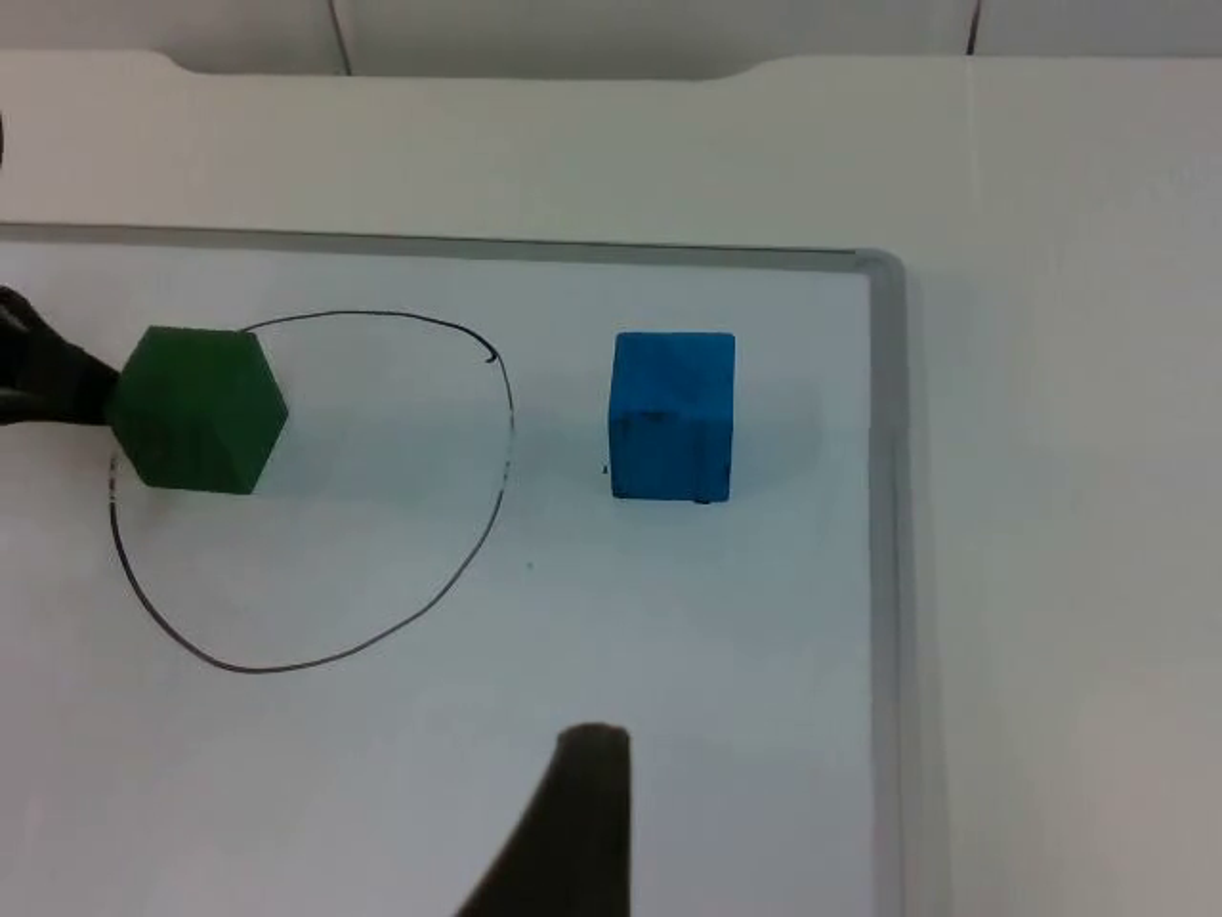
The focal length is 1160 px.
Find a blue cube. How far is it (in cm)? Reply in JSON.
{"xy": [673, 413], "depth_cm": 43.7}
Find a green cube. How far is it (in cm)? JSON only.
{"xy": [195, 409], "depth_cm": 45.8}
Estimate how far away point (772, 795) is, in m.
0.39
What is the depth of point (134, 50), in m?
0.77
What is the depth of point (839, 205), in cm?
59.9
